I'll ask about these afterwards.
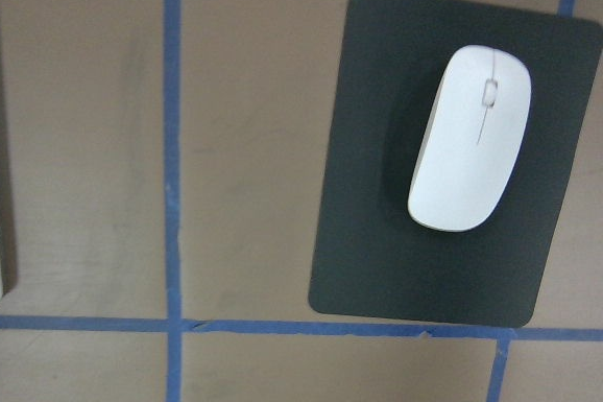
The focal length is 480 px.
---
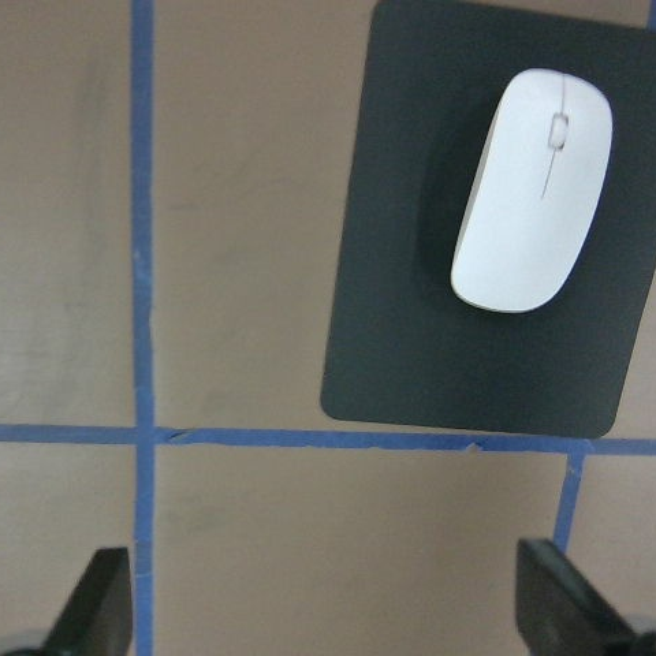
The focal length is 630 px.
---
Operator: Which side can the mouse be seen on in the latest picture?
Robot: right
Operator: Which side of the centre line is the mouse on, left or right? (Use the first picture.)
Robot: right
